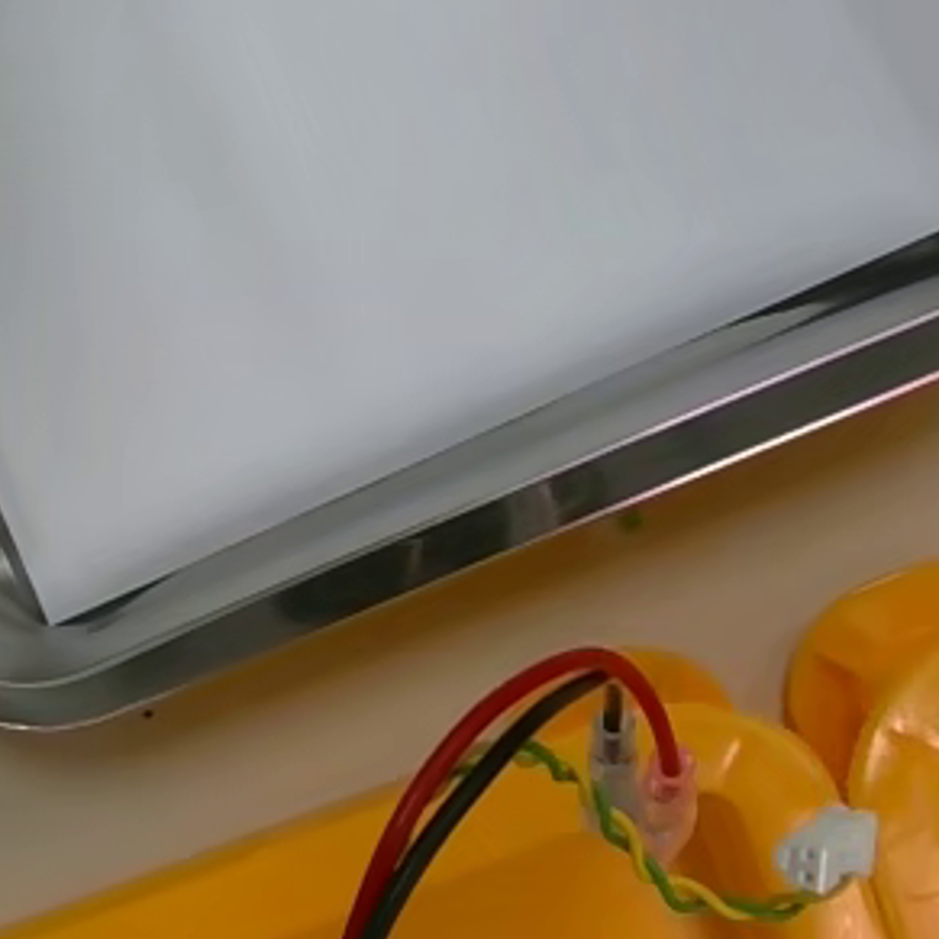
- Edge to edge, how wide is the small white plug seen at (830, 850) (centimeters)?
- 1 centimetre or so.
